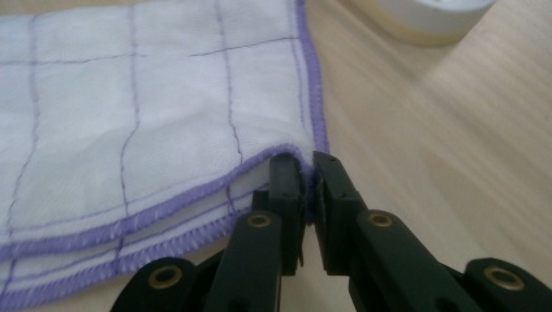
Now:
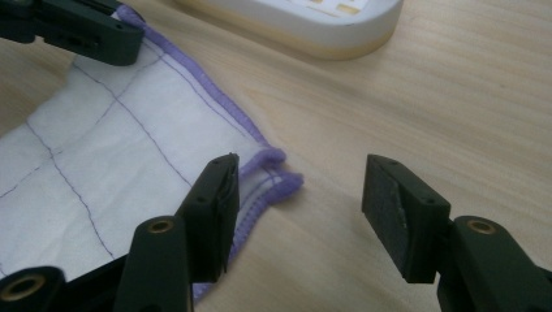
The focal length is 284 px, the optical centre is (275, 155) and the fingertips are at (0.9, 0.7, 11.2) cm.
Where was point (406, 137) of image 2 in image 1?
[447, 132]
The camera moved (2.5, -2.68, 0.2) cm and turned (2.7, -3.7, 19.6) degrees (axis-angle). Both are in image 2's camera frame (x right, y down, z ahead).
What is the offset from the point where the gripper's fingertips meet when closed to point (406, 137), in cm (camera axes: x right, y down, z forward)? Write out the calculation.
Same point in image 1: (447, 132)
Lens distortion: small
With the camera's turn undone = (447, 132) rotated by (-2.7, 3.7, -19.6) degrees = (455, 83)
Shift in y = 83 - 137 = -54 px
Pixels from centre = 83 - 155 = -72 px
Depth = (focal length * move down - pixels from centre * move ahead) / shift = (284 * (-2.68) - (-72) * 0.2) / (-54) = (-761.12 - (-14.4)) / (-54) = -746.72 / (-54) = 13.8 cm
Right of the camera = (x - centre x) * depth / focal length = (406 - 275) * 13.8 / 284 = 6.4 cm
Down from the camera = (y - centre y) * depth / focal length = (137 - 155) * 13.8 / 284 = -0.9 cm
Offset = (right, down, depth) - fingertips = (6.4, -0.9, 13.8) - (0.9, 0.7, 11.2) = (5.5, -1.6, 2.6) cm
Would the fingertips close on that exact spot? no
